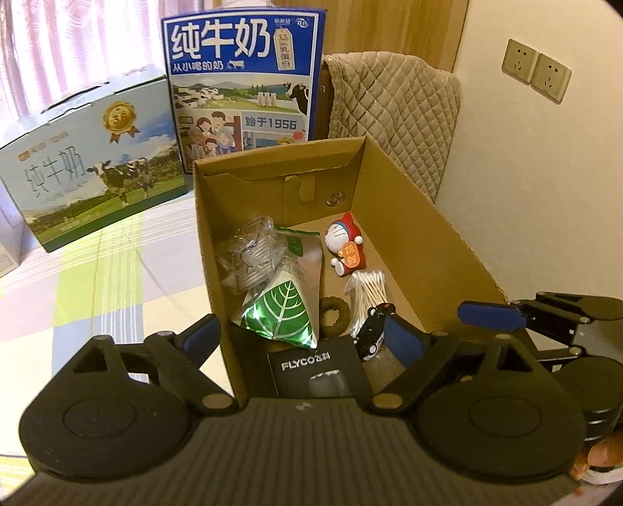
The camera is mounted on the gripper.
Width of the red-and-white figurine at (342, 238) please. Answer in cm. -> About 4.6 centimetres.
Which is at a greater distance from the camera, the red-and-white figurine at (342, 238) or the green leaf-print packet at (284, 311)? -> The red-and-white figurine.
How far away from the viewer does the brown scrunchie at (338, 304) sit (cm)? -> About 32.3 centimetres.
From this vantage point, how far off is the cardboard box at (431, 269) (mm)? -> About 287 millimetres.
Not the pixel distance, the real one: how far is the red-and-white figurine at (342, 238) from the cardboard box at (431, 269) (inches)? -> About 4.5 inches.
